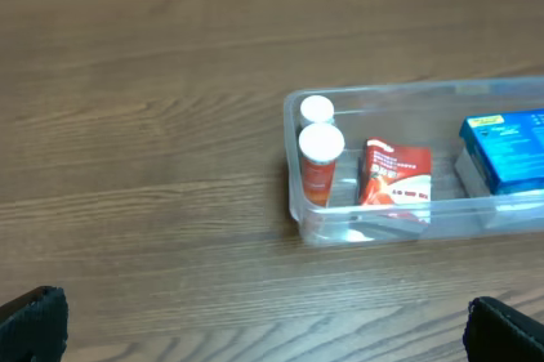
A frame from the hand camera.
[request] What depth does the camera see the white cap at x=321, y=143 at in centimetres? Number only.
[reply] 32.1
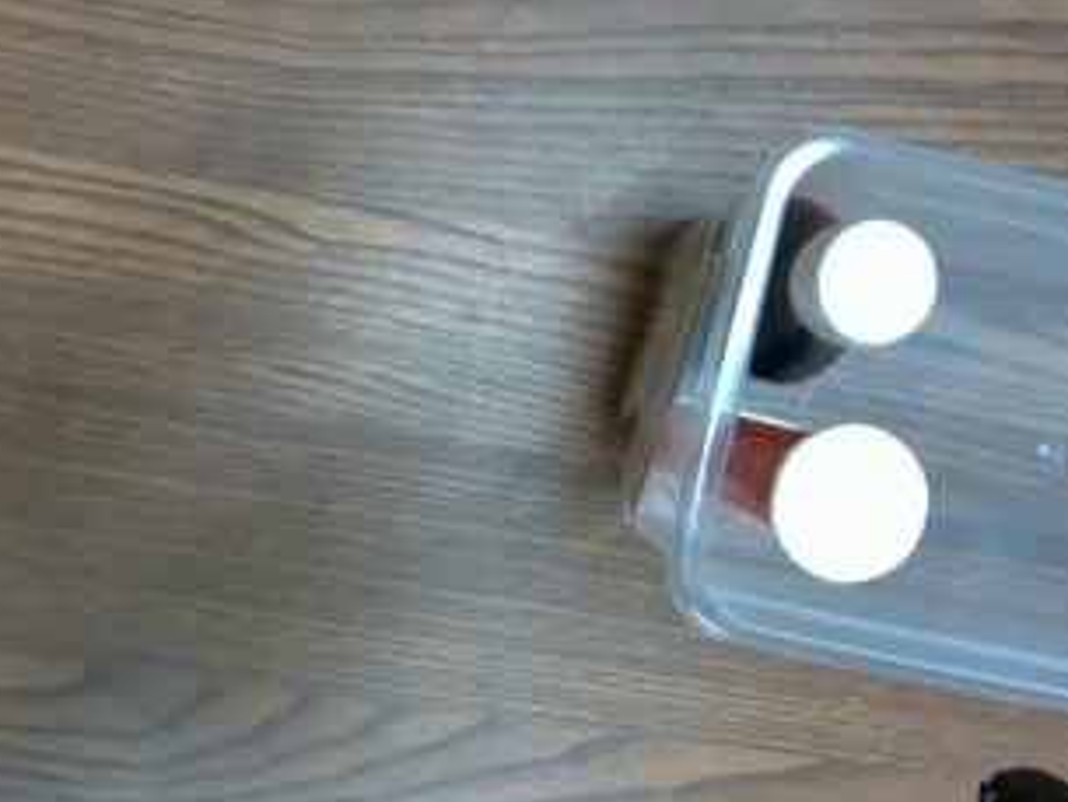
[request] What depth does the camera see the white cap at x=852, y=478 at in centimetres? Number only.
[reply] 24.6
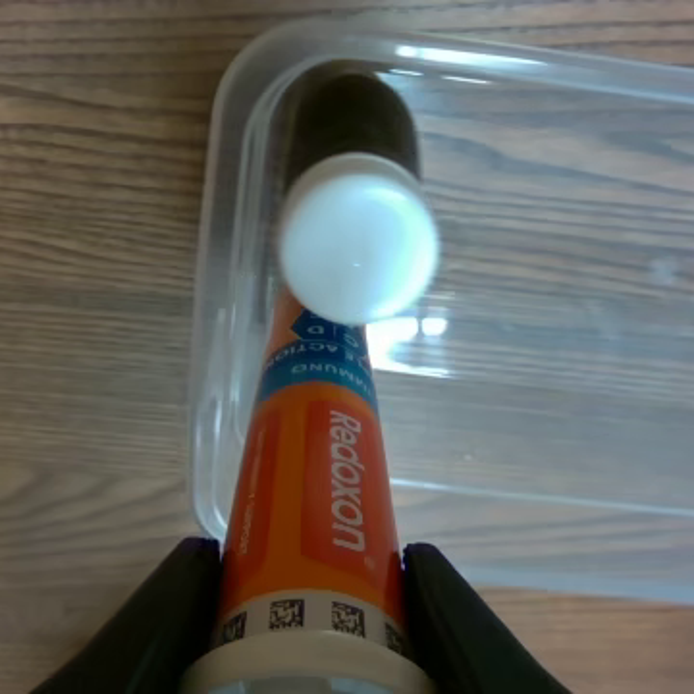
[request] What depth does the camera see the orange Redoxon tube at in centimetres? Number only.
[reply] 8.0
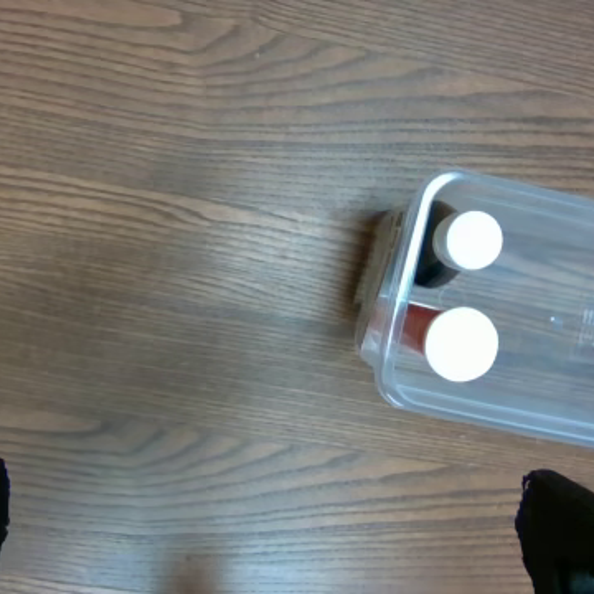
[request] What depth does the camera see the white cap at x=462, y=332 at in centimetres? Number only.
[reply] 24.6
